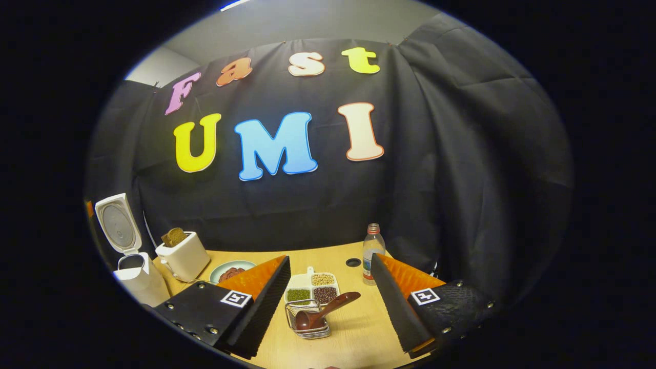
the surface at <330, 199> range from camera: 696 millimeters
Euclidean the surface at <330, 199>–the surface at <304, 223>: 166 millimeters
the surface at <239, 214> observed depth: 659 millimeters
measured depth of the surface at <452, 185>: 532 millimeters
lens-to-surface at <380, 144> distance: 691 millimeters
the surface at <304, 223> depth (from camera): 695 millimeters
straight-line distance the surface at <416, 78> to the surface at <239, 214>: 1236 millimeters
